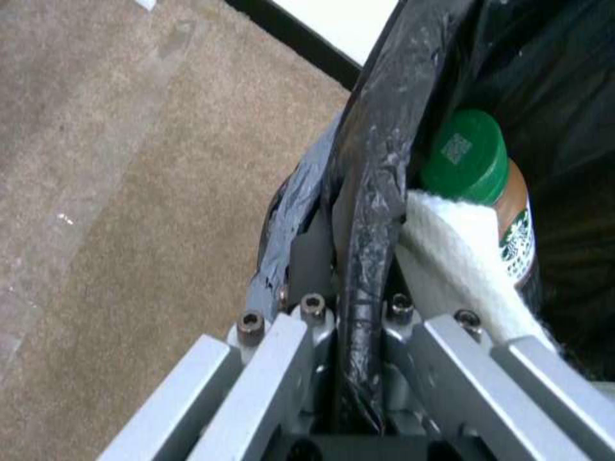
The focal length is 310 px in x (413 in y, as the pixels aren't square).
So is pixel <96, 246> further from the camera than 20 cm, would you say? yep
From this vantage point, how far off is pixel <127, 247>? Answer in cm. 40.6 cm
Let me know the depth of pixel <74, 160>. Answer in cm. 41.8 cm
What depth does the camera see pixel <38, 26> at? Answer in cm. 46.6 cm
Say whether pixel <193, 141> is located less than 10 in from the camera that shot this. nope
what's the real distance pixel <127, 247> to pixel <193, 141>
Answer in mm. 162 mm
